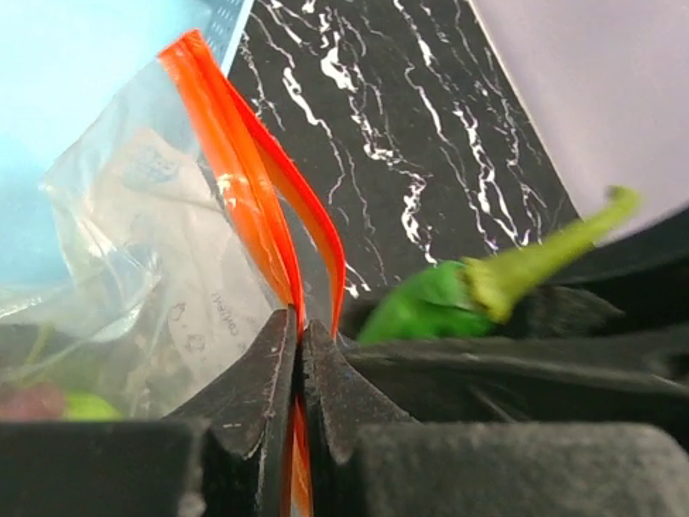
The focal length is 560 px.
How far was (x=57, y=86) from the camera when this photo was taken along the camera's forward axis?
337 mm

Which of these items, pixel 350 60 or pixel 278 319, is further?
pixel 350 60

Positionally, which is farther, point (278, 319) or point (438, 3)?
point (438, 3)

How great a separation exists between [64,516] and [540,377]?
4.74 inches

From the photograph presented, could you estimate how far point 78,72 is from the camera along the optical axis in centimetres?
34.7

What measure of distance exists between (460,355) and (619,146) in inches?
23.21

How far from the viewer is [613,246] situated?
0.162 m

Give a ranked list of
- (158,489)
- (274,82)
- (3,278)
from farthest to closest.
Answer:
1. (274,82)
2. (3,278)
3. (158,489)

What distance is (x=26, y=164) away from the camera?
0.316m

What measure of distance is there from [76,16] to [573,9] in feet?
1.682

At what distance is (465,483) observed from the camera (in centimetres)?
3.2

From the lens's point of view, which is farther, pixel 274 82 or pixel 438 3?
pixel 438 3

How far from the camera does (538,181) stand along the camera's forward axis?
61.7 centimetres

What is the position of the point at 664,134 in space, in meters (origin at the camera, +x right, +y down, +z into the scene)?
(0.336, -0.130, 0.602)

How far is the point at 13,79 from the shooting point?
0.322m

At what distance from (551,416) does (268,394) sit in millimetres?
80

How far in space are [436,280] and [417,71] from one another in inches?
17.46

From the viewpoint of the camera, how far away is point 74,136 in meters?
0.336

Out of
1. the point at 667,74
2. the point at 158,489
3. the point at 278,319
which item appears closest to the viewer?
the point at 158,489

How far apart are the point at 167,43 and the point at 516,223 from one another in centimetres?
37.3

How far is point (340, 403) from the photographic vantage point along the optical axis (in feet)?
0.283

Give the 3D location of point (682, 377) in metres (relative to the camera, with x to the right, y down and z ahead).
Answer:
(0.072, 0.026, 0.123)

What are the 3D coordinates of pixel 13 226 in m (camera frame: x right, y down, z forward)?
(-0.191, -0.018, 0.304)
